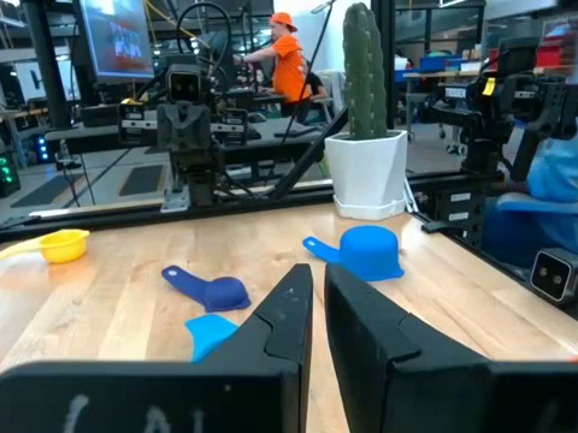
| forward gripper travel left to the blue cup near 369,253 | 33 cm. |
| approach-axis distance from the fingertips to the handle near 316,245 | 41 cm. |
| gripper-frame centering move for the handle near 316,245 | Right: 4 cm, then down: 17 cm. |
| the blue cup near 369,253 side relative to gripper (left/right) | Right. |
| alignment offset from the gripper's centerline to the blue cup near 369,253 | Right: 9 cm, then down: 14 cm. |
